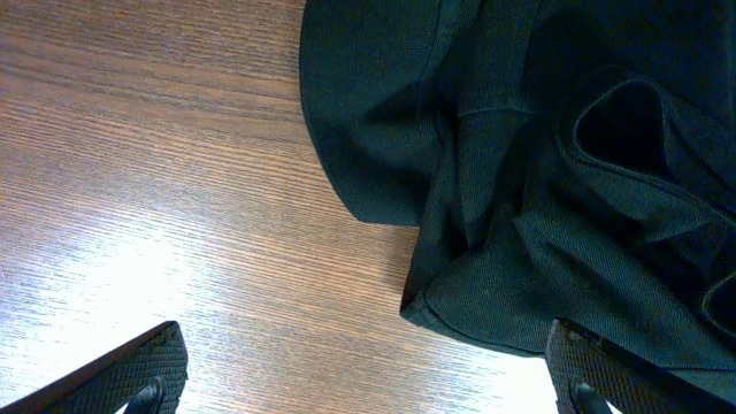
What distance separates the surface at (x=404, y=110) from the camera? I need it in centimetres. Approximately 16.8cm.
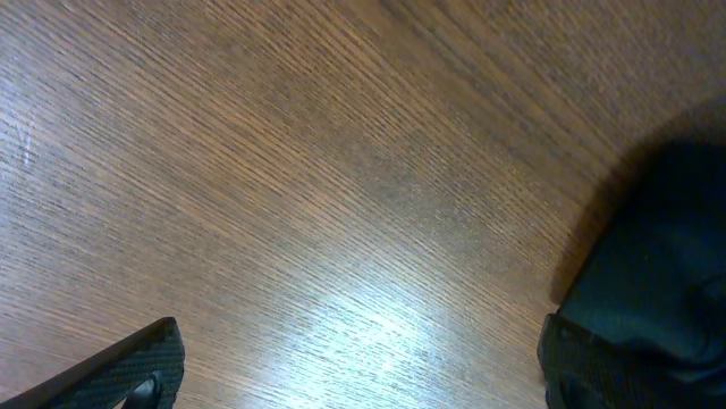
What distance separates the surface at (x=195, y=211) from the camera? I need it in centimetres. Approximately 14.7cm.
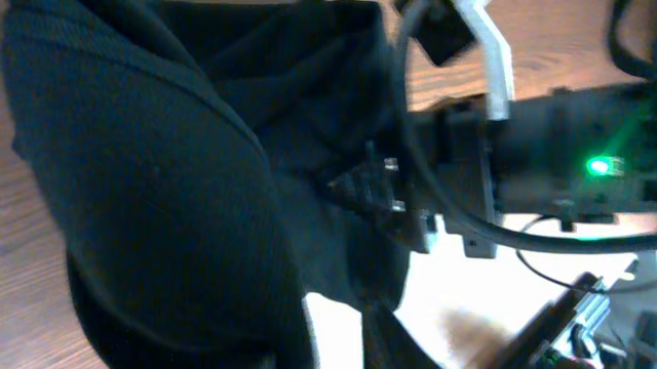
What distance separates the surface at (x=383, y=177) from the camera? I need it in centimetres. Approximately 17.1cm.
